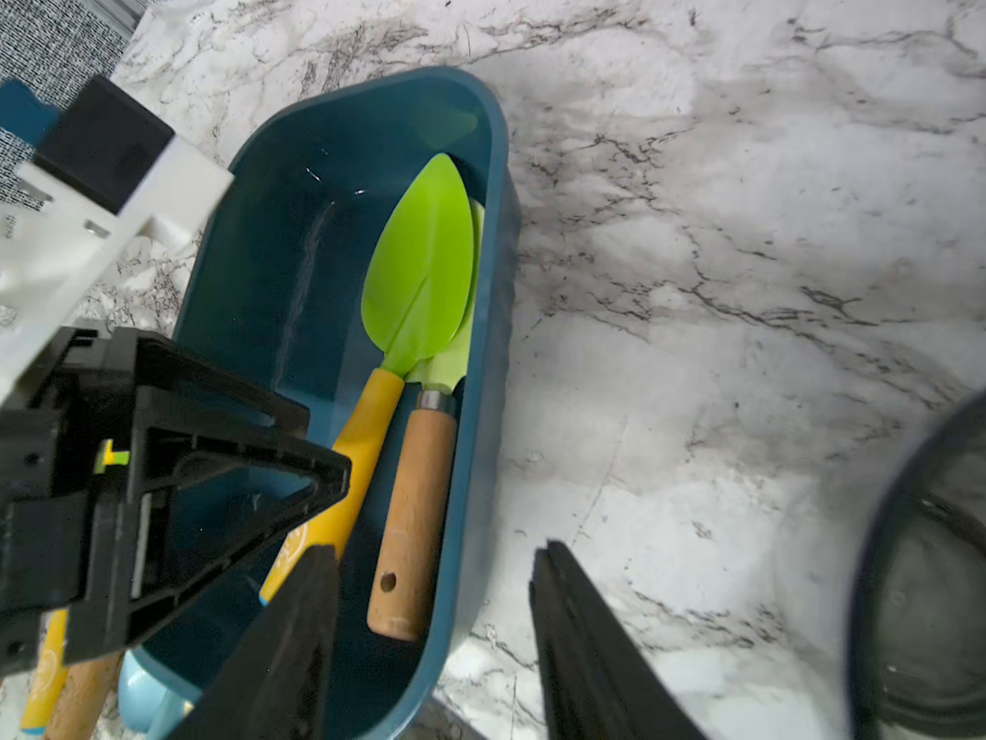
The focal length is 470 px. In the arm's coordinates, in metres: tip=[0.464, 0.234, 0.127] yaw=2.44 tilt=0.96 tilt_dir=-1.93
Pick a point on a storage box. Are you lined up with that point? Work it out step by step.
Storage box: pixel (244, 263)
Going straight down, the gripper lands at: (556, 554)
Error right in the picture ≈ -0.148 m
Error up in the picture ≈ 0.133 m
Picture right, in the arm's axes = (cos(yaw), sin(yaw)) = (cos(2.44), sin(2.44)) = (-0.764, 0.645)
Picture up, in the arm's axes = (-sin(yaw), cos(yaw)) = (-0.645, -0.764)
Move = error right * picture right + error up * picture up = -0.148 * (-0.764, 0.645) + 0.133 * (-0.645, -0.764) = (0.027, -0.197) m
Goal = tip + move = (0.464, 0.234) + (0.027, -0.197) = (0.491, 0.037) m
Length of the move = sqrt(0.027^2 + (-0.197)^2) = 0.199 m
Lined up (within 0.02 m)? 0.199 >= 0.02, so no
